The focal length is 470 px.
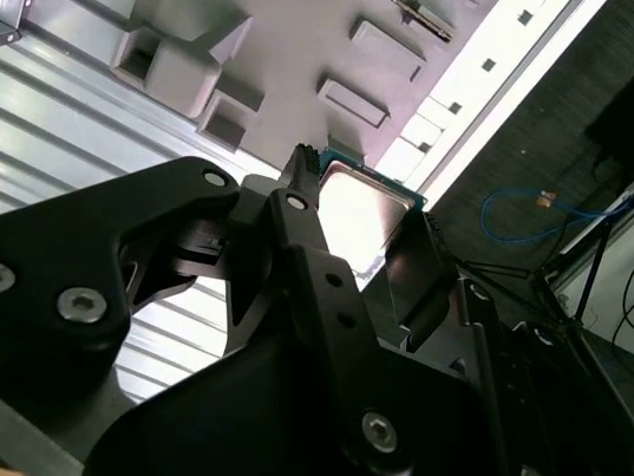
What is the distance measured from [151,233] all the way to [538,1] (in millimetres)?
347

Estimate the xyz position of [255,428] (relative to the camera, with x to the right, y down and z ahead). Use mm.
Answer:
(-8, 26, 65)

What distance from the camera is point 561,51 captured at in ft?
1.12

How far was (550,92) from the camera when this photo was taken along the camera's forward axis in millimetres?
1189

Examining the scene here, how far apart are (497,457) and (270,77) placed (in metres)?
0.33

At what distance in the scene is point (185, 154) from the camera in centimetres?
39.9

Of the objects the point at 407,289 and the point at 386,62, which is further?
the point at 386,62

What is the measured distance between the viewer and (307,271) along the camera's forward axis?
87 millimetres

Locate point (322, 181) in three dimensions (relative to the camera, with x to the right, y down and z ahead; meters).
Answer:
(0.002, -0.017, 0.142)

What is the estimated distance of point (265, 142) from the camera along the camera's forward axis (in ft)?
1.26

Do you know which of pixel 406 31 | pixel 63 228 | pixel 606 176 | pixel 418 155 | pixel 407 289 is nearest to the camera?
pixel 63 228

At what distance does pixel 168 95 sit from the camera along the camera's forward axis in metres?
0.23

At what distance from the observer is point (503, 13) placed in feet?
1.09

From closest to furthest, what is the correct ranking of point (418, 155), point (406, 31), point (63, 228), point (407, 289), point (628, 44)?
point (63, 228) → point (407, 289) → point (406, 31) → point (418, 155) → point (628, 44)

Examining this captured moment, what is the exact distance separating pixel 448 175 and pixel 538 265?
1257mm

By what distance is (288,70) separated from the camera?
0.35 m

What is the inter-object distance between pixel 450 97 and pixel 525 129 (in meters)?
1.01

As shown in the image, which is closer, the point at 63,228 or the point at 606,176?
the point at 63,228

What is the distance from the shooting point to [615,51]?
1126 mm

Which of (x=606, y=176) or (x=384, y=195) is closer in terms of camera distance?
(x=384, y=195)

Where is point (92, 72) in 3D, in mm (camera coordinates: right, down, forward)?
(-175, -129, 364)

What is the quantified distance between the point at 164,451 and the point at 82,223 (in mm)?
41

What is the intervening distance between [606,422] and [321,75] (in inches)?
12.13
